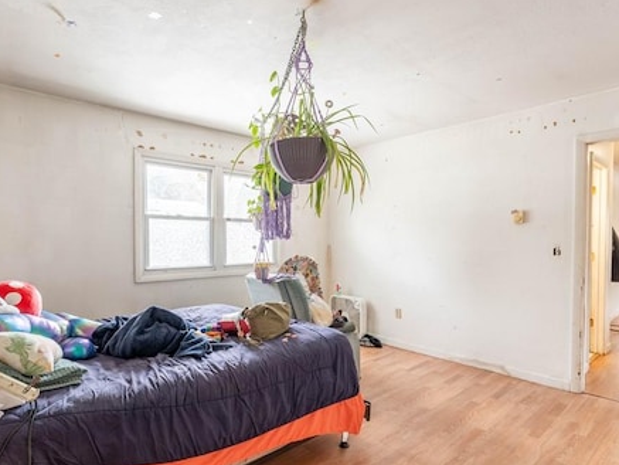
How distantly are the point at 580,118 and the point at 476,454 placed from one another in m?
2.69

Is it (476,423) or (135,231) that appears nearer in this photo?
(476,423)

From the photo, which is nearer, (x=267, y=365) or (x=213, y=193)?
(x=267, y=365)

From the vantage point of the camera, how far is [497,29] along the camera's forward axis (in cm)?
222

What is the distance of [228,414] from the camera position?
1645mm

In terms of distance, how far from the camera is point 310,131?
1.86 m

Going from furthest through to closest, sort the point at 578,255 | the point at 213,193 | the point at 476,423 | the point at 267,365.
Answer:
the point at 213,193 > the point at 578,255 > the point at 476,423 > the point at 267,365

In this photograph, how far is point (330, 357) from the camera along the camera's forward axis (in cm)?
216

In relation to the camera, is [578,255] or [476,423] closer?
[476,423]

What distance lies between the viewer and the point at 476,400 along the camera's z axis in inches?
118

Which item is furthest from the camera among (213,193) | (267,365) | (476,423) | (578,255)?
(213,193)

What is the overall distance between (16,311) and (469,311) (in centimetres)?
369

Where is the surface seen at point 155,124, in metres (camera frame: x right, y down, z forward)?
(-1.46, -1.01, 3.51)

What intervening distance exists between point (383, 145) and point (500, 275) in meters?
1.94

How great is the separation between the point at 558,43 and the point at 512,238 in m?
1.72

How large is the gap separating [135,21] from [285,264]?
2.51 metres

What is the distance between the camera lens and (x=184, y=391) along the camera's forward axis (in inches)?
60.9

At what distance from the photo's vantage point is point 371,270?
15.4ft

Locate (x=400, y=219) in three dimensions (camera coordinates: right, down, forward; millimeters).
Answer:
(1008, -144, 4422)

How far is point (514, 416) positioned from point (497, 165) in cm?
216

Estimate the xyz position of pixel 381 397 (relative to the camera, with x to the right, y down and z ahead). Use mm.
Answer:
(556, 1302, 2988)

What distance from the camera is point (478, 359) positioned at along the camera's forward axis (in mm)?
3764

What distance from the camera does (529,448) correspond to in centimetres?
233
